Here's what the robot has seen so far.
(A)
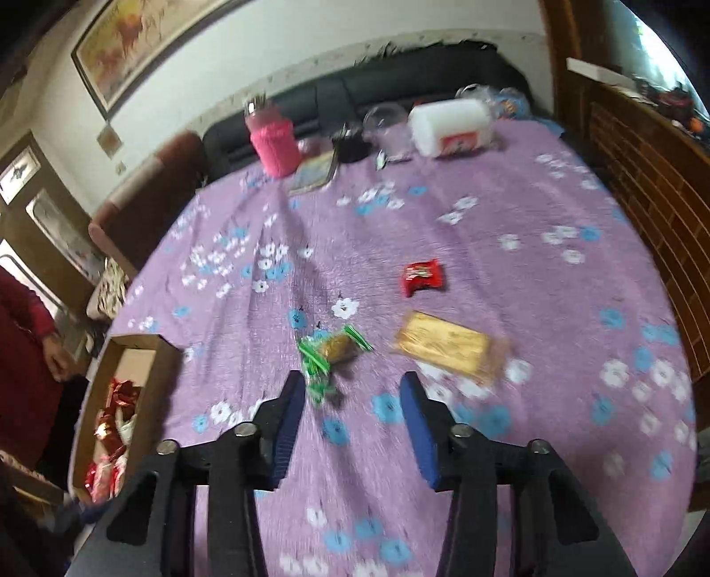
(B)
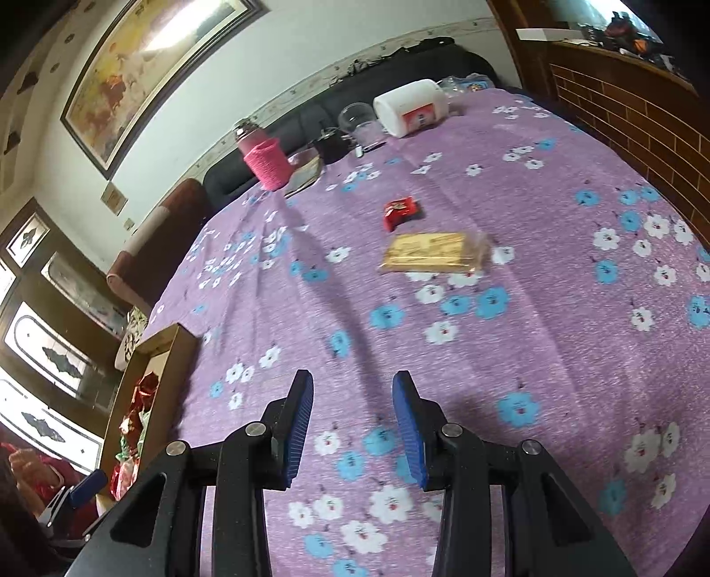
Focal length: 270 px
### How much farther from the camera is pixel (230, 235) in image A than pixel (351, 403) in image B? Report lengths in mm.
253

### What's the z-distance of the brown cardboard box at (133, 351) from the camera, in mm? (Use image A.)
347

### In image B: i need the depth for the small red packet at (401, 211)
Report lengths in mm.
257

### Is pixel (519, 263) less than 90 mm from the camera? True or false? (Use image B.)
False

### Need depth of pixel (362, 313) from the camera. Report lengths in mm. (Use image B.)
223

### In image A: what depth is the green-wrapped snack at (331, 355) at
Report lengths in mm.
214

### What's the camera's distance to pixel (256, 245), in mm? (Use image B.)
418

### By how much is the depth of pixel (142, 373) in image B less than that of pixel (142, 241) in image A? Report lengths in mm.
756

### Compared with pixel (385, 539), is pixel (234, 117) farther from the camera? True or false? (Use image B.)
True

